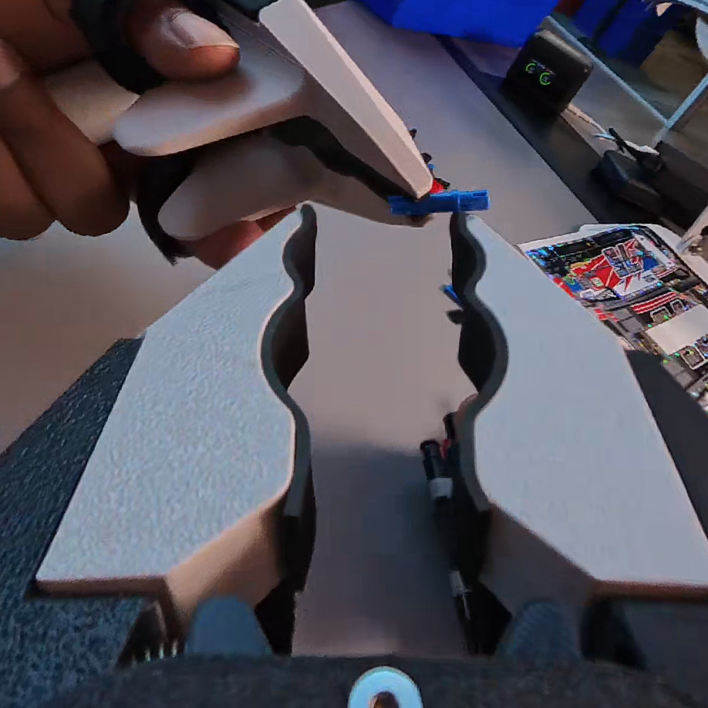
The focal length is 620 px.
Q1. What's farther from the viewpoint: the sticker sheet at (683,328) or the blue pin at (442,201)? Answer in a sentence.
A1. Between the sticker sheet at (683,328) and the blue pin at (442,201), the greater distance from the camera belongs to the sticker sheet.

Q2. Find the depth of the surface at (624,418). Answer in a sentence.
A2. Looking through the camera, the surface at (624,418) is about 0.081 m away.

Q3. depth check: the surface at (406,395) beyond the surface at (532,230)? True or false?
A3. false

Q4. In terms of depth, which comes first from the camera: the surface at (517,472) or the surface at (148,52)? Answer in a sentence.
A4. The surface at (517,472) and the surface at (148,52) differ in depth, and the closer of them is the surface at (517,472).

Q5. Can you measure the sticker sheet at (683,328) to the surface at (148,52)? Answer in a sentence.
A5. The actual distance between the sticker sheet at (683,328) and the surface at (148,52) is close to 0.398 m.

